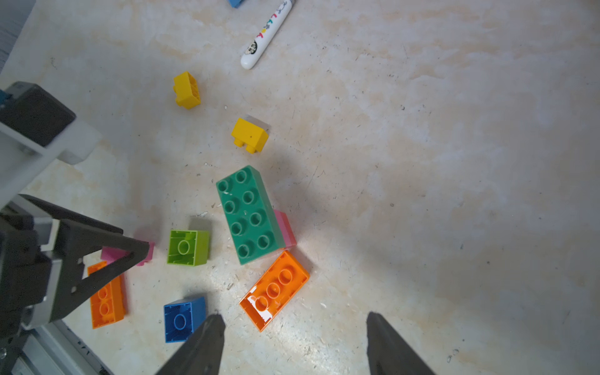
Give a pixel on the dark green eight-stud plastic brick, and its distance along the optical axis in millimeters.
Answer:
(250, 214), 155 millimeters

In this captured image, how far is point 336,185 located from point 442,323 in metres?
0.13

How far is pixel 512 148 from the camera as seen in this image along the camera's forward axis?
0.17 meters

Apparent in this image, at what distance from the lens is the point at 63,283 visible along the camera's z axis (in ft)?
0.48

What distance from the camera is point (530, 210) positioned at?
0.529 feet

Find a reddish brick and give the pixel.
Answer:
[286, 229]

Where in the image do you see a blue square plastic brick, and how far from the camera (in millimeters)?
[183, 317], 195 millimeters

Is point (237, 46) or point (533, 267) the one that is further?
point (237, 46)

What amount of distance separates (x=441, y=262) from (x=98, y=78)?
1.501 ft

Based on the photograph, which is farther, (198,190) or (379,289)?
(198,190)

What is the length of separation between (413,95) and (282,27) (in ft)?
0.51

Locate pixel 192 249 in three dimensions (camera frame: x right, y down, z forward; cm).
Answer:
(-10.0, 4.6, 20.4)

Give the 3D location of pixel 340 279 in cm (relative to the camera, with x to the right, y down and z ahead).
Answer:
(4.0, 6.6, 18.7)

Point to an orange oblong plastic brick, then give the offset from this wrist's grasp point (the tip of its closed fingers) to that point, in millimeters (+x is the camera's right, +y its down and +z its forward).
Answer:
(274, 290), offset (-20, 26, 96)

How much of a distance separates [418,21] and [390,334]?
250 mm

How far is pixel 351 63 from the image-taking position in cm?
20.9

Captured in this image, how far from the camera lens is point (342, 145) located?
0.661ft

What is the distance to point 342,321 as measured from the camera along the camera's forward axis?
182 mm

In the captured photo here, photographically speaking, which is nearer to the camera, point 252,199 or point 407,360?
point 407,360

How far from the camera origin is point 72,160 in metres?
0.15

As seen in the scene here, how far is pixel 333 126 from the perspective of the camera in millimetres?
206
